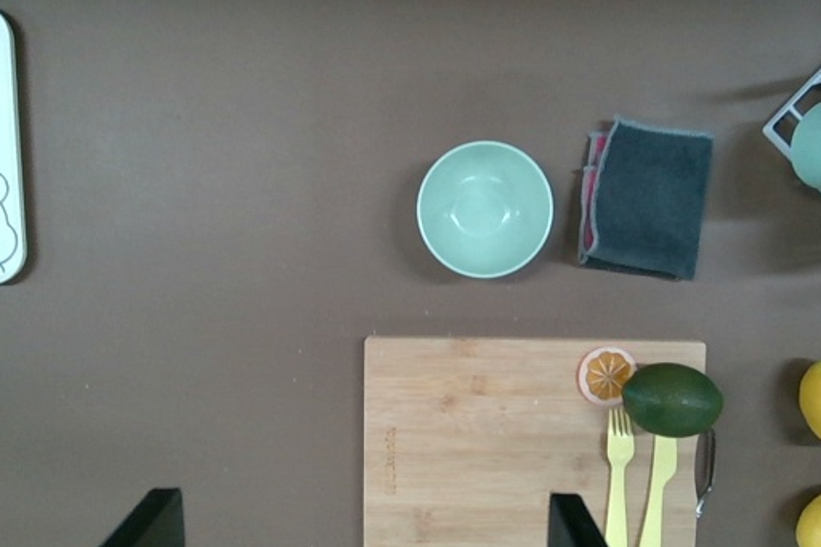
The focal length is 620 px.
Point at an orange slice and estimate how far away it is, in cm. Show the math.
Pixel: (606, 368)
Endpoints: (591, 402), (616, 348)
Size in the image = √((616 − 591)² + (402 − 348)²) = 60 px
Actual size ≈ 5.7 cm
Depth = focal length × actual size / size in the image = 620 × 5.7 / 60 = 58.9 cm
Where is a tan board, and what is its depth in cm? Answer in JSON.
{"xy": [481, 424], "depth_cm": 59.8}
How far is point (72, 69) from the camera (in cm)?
59.1
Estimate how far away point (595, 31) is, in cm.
58.4
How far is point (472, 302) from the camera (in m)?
0.60
